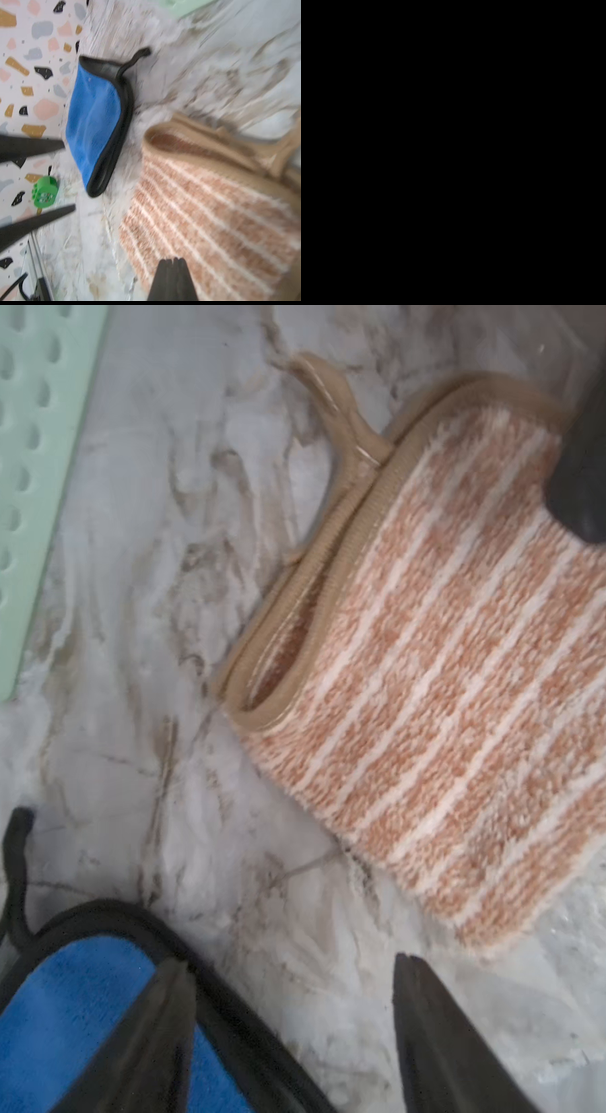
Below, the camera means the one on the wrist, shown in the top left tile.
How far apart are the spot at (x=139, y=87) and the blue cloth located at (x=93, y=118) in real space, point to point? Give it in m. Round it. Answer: approximately 0.08 m
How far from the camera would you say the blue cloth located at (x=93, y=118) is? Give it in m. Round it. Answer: approximately 0.30 m
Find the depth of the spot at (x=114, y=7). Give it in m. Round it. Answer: approximately 0.38 m
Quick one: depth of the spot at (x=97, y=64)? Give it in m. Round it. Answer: approximately 0.32 m
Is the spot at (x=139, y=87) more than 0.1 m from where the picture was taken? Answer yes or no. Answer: yes
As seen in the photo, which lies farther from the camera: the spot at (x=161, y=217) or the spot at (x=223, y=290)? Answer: the spot at (x=161, y=217)
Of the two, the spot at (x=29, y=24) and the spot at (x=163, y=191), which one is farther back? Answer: the spot at (x=29, y=24)
